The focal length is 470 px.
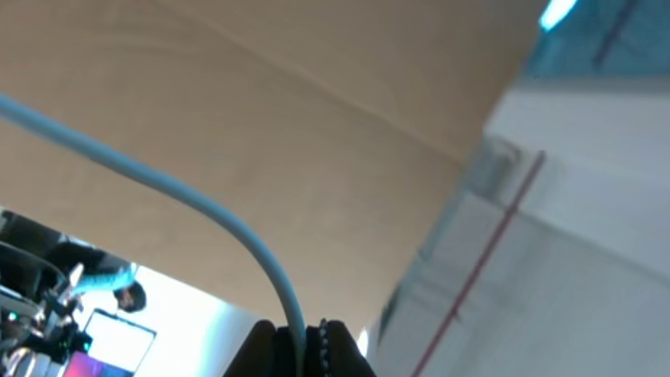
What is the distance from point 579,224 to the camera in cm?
260.1

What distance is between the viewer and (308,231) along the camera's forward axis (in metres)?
0.801

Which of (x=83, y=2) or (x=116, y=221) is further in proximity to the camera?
(x=116, y=221)

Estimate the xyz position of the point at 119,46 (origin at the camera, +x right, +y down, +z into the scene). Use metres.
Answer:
(-0.333, -0.218, 0.693)

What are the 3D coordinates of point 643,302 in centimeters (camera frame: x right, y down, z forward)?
(137.1, 50.9, 219.3)

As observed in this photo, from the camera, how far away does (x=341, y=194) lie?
0.798 metres

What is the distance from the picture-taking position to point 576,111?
179.0 cm

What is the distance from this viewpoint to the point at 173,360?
252.5 centimetres

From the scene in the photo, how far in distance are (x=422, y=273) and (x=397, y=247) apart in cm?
276.6

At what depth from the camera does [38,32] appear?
670 millimetres

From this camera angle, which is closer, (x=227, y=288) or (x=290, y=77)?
(x=290, y=77)

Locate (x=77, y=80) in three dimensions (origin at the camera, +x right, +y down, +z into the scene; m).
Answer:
(-0.399, -0.167, 0.692)

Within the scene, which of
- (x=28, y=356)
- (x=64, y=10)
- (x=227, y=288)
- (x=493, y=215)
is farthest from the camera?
(x=493, y=215)

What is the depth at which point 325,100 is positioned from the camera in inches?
29.96

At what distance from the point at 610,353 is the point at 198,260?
218.7cm

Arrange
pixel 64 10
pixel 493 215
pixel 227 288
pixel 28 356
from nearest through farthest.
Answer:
pixel 64 10 → pixel 227 288 → pixel 28 356 → pixel 493 215

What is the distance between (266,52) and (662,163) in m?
1.764

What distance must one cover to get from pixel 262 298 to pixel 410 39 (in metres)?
0.500

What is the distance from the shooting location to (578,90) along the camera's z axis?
1.603 meters

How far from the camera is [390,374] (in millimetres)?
3437

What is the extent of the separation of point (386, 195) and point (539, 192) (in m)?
2.412

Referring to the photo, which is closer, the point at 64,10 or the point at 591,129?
the point at 64,10

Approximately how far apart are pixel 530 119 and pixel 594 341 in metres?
1.116
